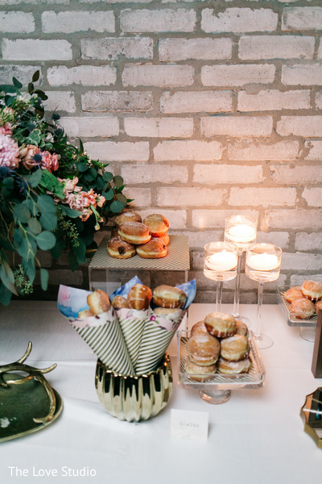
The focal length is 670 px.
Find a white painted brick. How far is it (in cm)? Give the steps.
Pixel: (239, 20)
Edge pixels: (201, 20), (277, 19)
Apparent span = √((277 − 201)² + (20 − 19)²) = 76 px
Physical span ≈ 19.3 cm
Distance = focal length × physical span ÷ apparent span = 670 × 19.3 ÷ 76 = 170.1 cm
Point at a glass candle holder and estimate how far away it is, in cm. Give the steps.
Pixel: (262, 274)
Edge pixels: (261, 348), (263, 244)
Apparent span = √((263 − 261)² + (348 − 244)²) = 104 px
Physical span ≈ 26.4 cm
Distance = focal length × physical span ÷ apparent span = 670 × 26.4 ÷ 104 = 170.1 cm
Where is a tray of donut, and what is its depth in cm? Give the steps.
Pixel: (219, 354)
Edge pixels: (178, 344), (263, 366)
Apparent span = √((263 − 178)² + (366 − 344)²) = 88 px
Physical span ≈ 19.1 cm
Distance = focal length × physical span ÷ apparent span = 670 × 19.1 ÷ 88 = 145.4 cm
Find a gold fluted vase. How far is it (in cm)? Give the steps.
Pixel: (134, 391)
Edge pixels: (97, 394), (171, 389)
Apparent span = √((171 − 97)² + (394 − 389)²) = 74 px
Physical span ≈ 15.5 cm
Distance = focal length × physical span ÷ apparent span = 670 × 15.5 ÷ 74 = 140.3 cm
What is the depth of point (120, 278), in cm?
171.9
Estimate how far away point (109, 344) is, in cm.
139.8
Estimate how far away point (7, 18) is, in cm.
174.1
